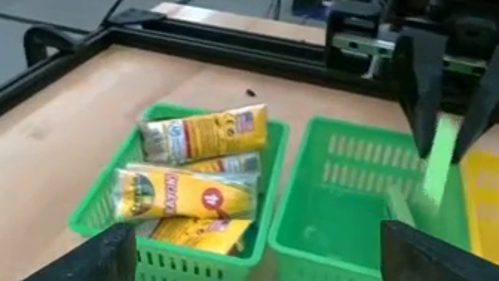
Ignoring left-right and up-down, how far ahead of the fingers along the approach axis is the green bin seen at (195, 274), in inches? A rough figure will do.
6 in

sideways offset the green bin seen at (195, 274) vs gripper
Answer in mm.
Left by 19 mm

